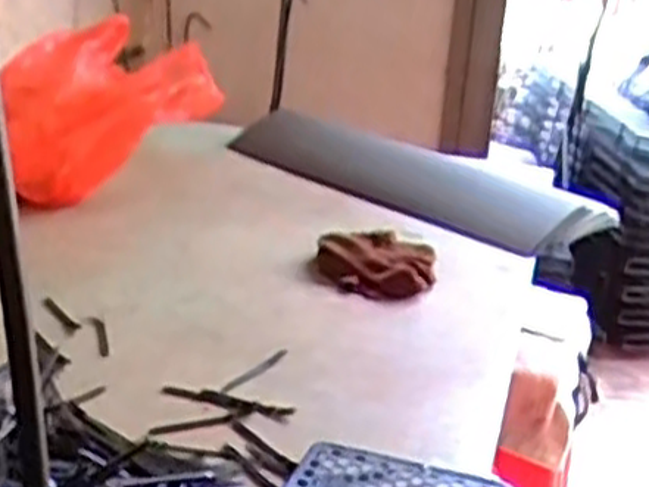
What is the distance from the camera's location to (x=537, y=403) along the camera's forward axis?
115.3 centimetres

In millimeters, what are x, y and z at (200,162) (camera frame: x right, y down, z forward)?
(-172, -113, 1373)

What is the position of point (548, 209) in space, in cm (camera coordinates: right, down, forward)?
(31.1, -4.7, 137.6)

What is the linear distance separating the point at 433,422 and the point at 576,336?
0.448 metres

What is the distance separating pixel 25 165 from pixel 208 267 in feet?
0.840

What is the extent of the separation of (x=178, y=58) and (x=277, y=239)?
0.317 m

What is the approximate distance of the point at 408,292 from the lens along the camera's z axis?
1060 mm

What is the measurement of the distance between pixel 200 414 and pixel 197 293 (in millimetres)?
237

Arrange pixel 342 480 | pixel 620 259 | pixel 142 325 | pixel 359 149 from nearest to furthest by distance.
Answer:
pixel 342 480 → pixel 142 325 → pixel 359 149 → pixel 620 259

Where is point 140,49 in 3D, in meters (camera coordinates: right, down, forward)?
(-0.373, -0.394, 2.000)

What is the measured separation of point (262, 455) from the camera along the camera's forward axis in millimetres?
801

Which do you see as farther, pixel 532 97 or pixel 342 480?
pixel 532 97

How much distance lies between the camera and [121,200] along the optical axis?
127.0 cm

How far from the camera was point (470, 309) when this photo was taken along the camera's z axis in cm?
105.8

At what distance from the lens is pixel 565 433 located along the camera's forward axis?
1174mm

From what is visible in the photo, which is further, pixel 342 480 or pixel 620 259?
pixel 620 259

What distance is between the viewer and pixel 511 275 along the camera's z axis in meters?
1.114

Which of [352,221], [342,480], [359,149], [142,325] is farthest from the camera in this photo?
[359,149]

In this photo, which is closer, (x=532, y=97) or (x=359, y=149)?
(x=359, y=149)

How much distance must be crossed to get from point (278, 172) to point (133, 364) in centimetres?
47.1

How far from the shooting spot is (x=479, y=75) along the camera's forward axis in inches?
67.04

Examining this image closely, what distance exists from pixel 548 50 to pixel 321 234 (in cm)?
107.6

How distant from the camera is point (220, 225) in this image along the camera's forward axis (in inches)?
49.14
